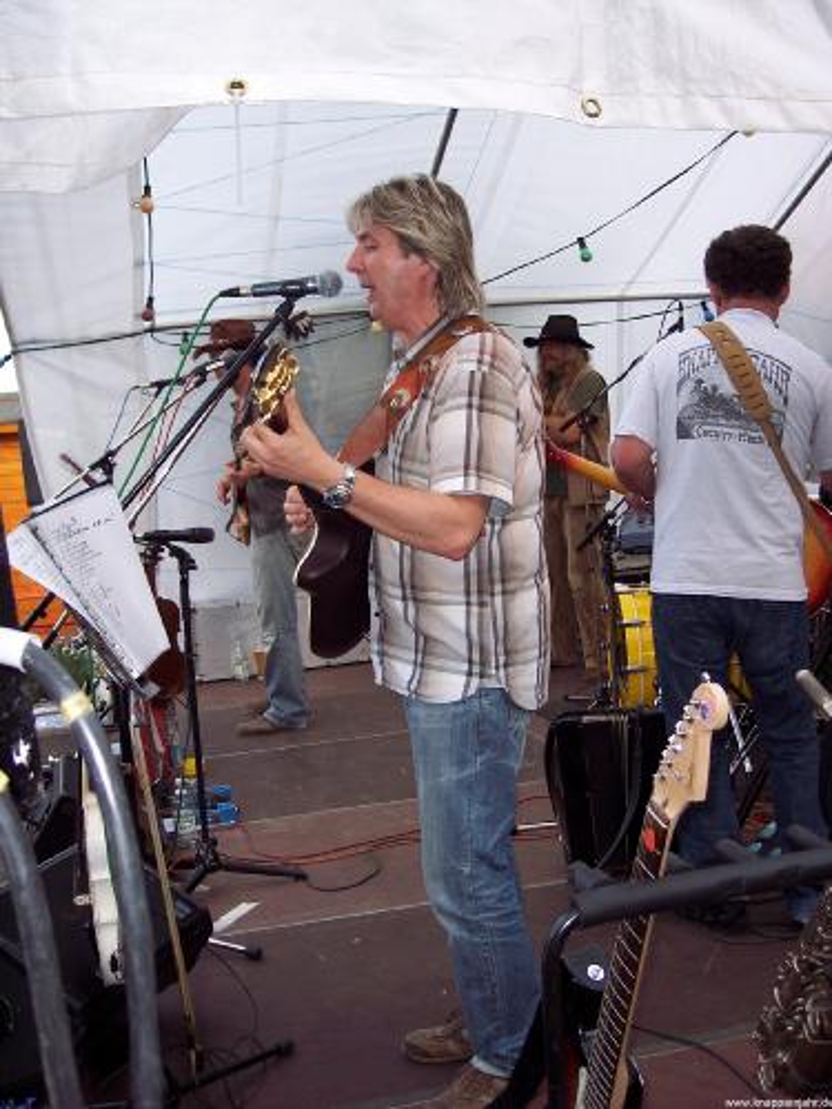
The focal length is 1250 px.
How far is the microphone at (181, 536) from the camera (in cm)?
362.0
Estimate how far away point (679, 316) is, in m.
5.775
